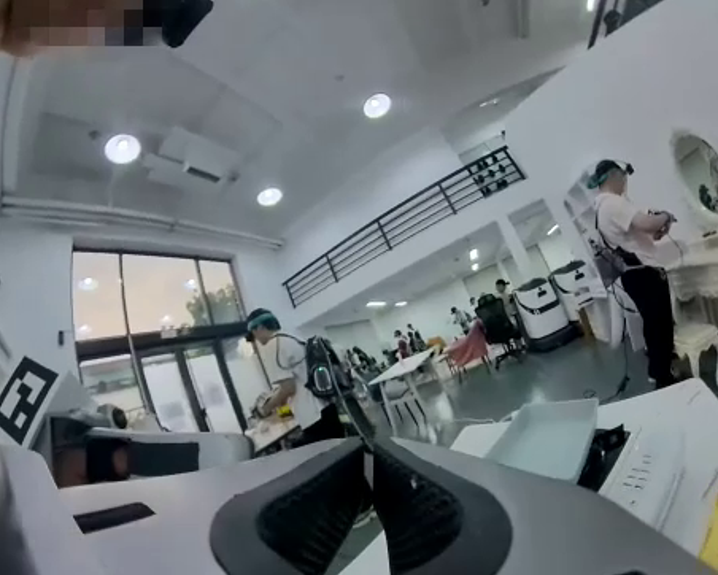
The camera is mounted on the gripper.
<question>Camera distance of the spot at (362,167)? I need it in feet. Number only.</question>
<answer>15.9</answer>
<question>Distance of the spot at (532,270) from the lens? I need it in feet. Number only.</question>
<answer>11.1</answer>
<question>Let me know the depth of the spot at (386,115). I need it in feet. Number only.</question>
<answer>12.9</answer>
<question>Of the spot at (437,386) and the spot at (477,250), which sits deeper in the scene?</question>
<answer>spot at (477,250)</answer>
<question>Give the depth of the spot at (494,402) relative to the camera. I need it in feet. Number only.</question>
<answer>7.0</answer>
